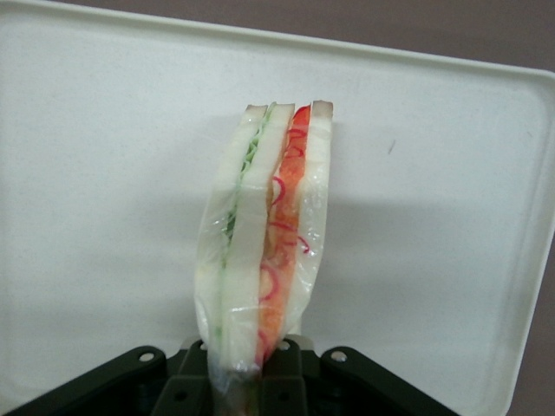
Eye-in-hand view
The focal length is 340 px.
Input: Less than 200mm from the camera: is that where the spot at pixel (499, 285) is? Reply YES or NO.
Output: NO
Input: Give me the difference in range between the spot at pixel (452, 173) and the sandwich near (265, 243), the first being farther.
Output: Just about 107mm.
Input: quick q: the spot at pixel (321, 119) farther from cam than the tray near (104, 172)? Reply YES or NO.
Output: NO
